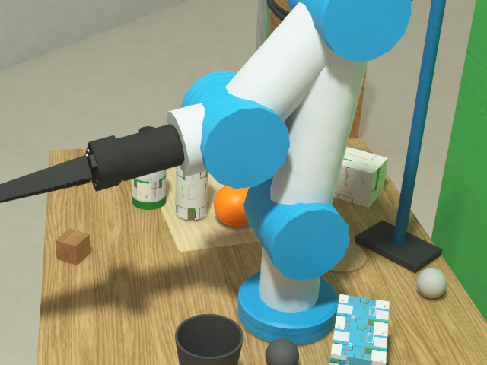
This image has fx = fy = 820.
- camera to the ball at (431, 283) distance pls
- ~116.0 cm
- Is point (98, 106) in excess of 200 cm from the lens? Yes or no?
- yes
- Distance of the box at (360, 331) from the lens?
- ~98.7 cm
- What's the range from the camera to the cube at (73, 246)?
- ~120.0 cm
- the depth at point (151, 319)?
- ~111.3 cm
